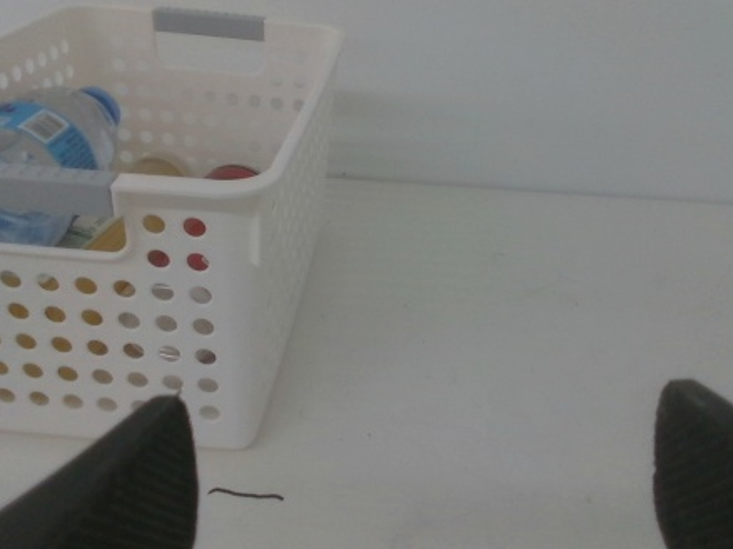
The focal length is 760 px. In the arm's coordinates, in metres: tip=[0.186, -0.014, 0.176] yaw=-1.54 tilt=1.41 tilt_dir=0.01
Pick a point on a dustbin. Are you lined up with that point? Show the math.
Dustbin: pixel (69, 332)
Going straight down, the gripper lands: below the picture
Offset right in the picture: about -0.131 m
Offset up in the picture: about 0.174 m
Picture right, in the arm's axes = (cos(yaw), sin(yaw)) = (cos(-1.54), sin(-1.54)) = (0.031, -1.000)
Picture up, in the arm's axes = (-sin(yaw), cos(yaw)) = (1.000, 0.031)
Move = offset right * picture right + offset up * picture up = -0.131 * (0.031, -1.000) + 0.174 * (1.000, 0.031) = (0.170, 0.136) m
Target = tip + move = (0.186, -0.014) + (0.170, 0.136) = (0.356, 0.122) m
Distance to move = sqrt(0.170^2 + 0.136^2) = 0.218 m
Lined up (within 0.02 m)? 0.218 >= 0.02, so no
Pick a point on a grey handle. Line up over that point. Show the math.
Grey handle: pixel (209, 25)
Going straight down, the gripper lands: below the picture
Offset right in the picture: about -0.123 m
Offset up in the picture: about 0.422 m
Picture right, in the arm's axes = (cos(yaw), sin(yaw)) = (cos(-1.54), sin(-1.54)) = (0.031, -1.000)
Picture up, in the arm's axes = (-sin(yaw), cos(yaw)) = (1.000, 0.031)
Move = offset right * picture right + offset up * picture up = -0.123 * (0.031, -1.000) + 0.422 * (1.000, 0.031) = (0.418, 0.136) m
Target = tip + move = (0.186, -0.014) + (0.418, 0.136) = (0.604, 0.122) m
Distance to move = sqrt(0.418^2 + 0.136^2) = 0.440 m
Lined up to begin with (within 0.02 m)? 0.440 >= 0.02, so no
